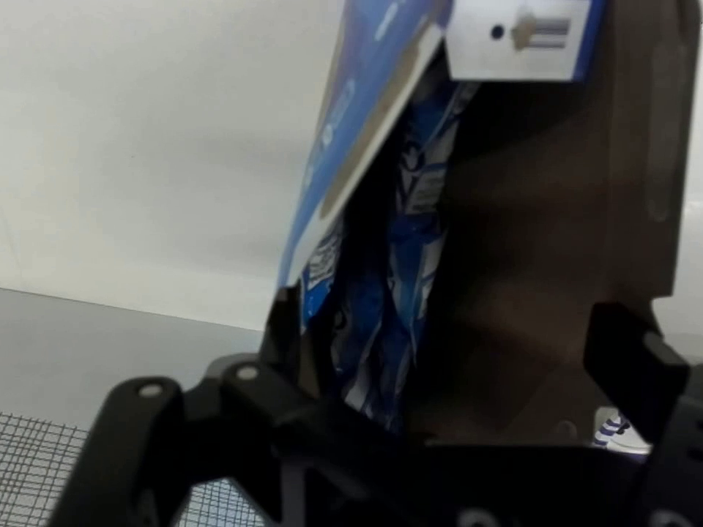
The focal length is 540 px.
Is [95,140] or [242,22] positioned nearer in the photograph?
[242,22]

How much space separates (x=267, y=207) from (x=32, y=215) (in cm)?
12.7

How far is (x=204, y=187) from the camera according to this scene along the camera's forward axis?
28.6 cm

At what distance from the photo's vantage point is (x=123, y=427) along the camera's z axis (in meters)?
0.096

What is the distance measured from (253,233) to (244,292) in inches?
1.69

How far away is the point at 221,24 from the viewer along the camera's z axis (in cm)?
24.1

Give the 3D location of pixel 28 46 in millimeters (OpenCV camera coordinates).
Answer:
(-146, -98, 241)

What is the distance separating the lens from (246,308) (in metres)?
0.334

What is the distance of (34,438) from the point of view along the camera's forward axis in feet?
0.800

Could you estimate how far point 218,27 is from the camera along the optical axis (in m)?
0.242

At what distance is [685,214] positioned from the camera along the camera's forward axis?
0.316m

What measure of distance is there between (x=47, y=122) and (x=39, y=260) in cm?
8.6

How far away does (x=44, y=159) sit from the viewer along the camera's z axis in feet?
0.890

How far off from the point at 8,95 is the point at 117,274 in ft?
0.356

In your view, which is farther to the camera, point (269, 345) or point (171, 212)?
point (171, 212)

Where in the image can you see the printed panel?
[347,102]

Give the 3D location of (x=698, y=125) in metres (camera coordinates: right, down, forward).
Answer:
(0.181, -0.072, 0.284)

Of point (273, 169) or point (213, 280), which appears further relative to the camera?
point (213, 280)
